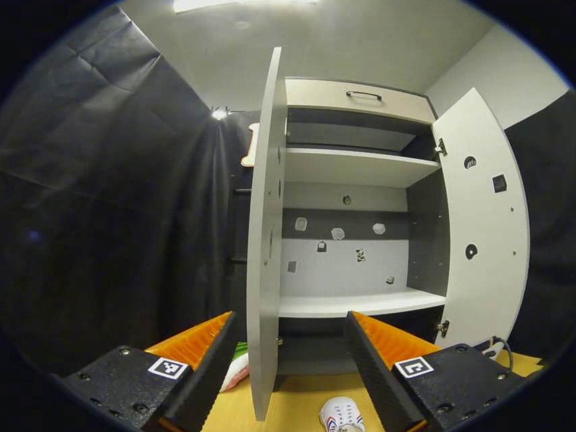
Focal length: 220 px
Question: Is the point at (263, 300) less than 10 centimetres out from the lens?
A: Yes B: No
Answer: B: No

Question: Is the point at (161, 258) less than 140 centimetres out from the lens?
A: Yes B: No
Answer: A: Yes

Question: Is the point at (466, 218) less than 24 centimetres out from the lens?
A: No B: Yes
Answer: A: No

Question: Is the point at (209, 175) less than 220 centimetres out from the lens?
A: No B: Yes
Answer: B: Yes

